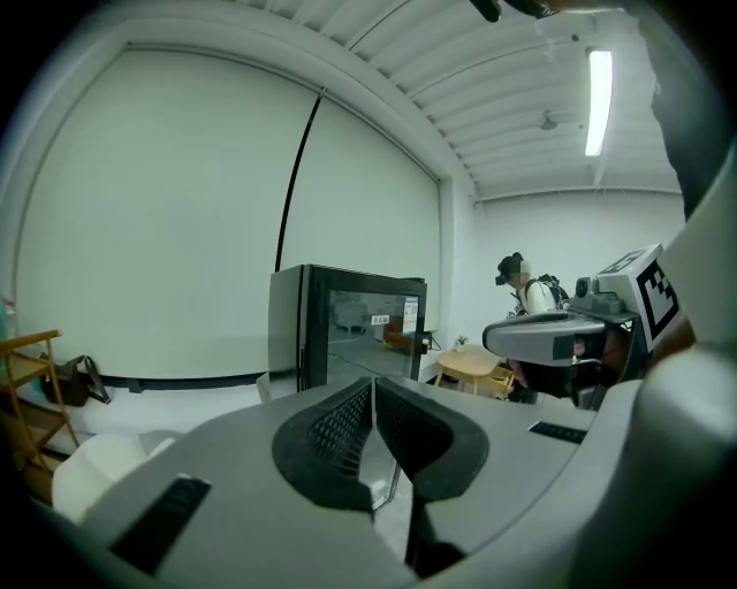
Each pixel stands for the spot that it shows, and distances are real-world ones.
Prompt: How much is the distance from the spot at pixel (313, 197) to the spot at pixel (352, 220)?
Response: ~32 cm.

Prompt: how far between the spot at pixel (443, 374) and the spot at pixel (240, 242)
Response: ~181 cm.

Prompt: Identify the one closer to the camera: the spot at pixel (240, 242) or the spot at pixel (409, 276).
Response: The spot at pixel (240, 242).

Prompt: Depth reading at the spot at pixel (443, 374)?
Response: ~145 cm.

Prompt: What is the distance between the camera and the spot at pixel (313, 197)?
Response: ~100 cm.

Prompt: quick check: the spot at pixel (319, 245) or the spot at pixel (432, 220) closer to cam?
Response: The spot at pixel (319, 245).

